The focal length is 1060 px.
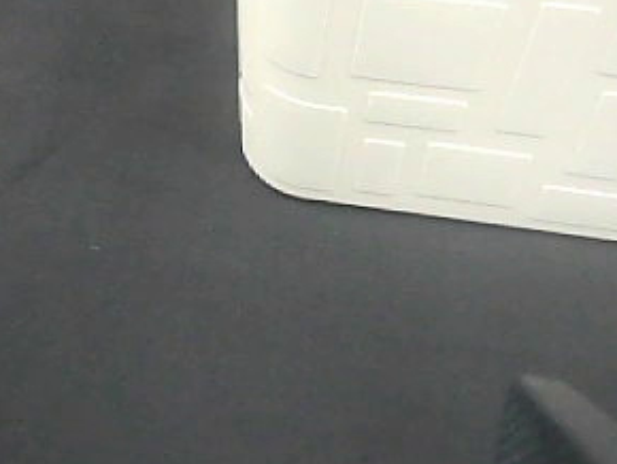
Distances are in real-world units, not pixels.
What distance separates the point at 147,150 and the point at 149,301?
0.080 metres

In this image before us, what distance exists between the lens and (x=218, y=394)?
40.4 cm

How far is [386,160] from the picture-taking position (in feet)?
1.420

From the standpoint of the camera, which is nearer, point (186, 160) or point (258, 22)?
point (258, 22)

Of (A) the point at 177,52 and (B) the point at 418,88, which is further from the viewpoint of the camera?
(A) the point at 177,52

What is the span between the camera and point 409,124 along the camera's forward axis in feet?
1.354

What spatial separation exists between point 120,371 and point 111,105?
139mm

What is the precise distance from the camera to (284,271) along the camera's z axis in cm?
44.1

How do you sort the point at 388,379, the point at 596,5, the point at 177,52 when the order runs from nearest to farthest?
the point at 596,5 < the point at 388,379 < the point at 177,52

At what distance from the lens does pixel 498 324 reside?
17.17 inches

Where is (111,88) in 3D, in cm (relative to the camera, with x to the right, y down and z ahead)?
(-9.3, -6.8, 49.3)

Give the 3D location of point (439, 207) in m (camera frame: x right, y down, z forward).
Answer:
(0.055, -0.011, 0.457)

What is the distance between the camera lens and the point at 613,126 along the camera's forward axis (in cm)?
40.3

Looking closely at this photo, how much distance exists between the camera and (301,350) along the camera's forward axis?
1.377 ft

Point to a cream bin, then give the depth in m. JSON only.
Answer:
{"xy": [509, 67], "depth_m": 0.381}

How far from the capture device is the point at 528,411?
116mm

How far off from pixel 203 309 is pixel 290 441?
6.5 cm

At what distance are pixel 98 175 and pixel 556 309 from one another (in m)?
0.201
